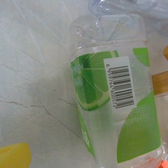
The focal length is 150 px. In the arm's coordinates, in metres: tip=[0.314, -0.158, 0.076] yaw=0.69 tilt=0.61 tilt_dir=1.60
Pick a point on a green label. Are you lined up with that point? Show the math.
Green label: pixel (114, 112)
Going straight down, the gripper lands at: (102, 147)
Offset right in the image ~ 0.006 m
Offset up in the image ~ 0.023 m
Image right, in the arm's axes = (cos(yaw), sin(yaw)) = (cos(0.69), sin(0.69)) = (0.771, 0.637)
Image up, in the arm's axes = (-sin(yaw), cos(yaw)) = (-0.637, 0.771)
Move = offset right * image right + offset up * image up = 0.006 * (0.771, 0.637) + 0.023 * (-0.637, 0.771) = (-0.010, 0.022) m
New position = tip + move = (0.314, -0.158) + (-0.010, 0.022) = (0.304, -0.136) m
Distance to move = sqrt((-0.010)**2 + 0.022**2) = 0.024 m
Lined up (within 0.02 m)? 0.024 >= 0.02, so no
